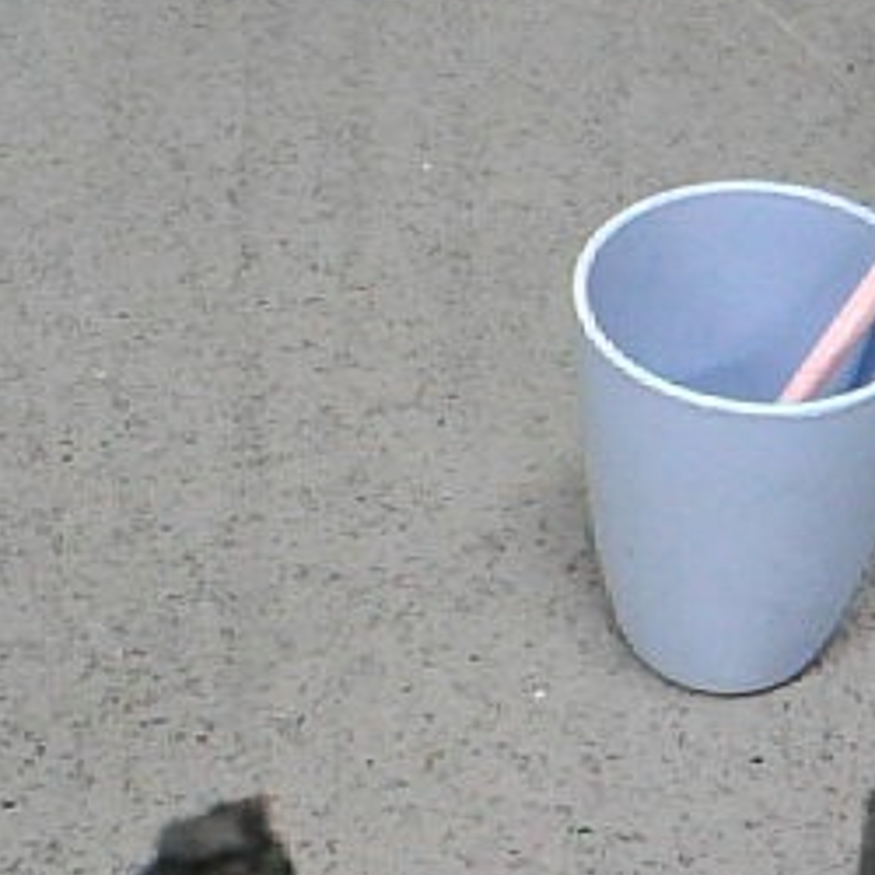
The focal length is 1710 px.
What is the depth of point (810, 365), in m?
0.381
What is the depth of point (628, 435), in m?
0.359
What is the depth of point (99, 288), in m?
0.529
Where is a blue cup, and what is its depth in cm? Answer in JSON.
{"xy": [740, 505], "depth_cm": 35.7}
